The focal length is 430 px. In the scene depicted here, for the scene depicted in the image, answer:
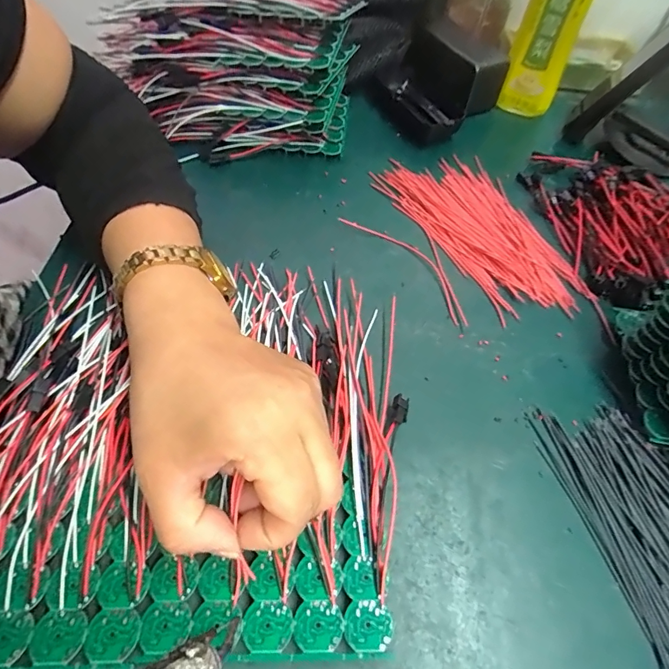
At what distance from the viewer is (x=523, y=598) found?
20.5 cm

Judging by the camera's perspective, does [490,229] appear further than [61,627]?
Yes

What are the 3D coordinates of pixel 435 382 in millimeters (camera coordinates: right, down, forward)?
(64, 30, 272)

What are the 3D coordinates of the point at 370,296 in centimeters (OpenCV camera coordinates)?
(2.6, -2.7, 30.7)

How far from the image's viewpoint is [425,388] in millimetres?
269

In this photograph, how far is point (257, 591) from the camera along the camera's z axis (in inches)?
7.56

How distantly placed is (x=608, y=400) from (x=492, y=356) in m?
0.072

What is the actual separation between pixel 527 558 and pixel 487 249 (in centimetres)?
21.9

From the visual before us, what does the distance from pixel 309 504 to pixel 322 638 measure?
0.064 m

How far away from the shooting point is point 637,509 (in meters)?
0.227

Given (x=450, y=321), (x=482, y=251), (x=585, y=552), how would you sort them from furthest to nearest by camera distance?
1. (x=482, y=251)
2. (x=450, y=321)
3. (x=585, y=552)

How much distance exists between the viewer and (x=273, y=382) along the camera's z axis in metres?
0.173

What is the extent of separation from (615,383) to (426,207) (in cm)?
19.6

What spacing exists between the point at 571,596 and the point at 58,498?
0.251m

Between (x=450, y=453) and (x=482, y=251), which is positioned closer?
(x=450, y=453)

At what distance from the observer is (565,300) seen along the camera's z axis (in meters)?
0.314

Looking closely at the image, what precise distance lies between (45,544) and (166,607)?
0.065 m

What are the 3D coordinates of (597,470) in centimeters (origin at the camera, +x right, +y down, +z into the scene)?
(14.7, 7.6, 24.1)

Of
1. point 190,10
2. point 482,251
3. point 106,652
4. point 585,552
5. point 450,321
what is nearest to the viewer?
point 106,652

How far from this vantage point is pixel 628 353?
272mm

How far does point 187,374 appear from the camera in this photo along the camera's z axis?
0.176 metres

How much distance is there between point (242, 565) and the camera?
187 millimetres
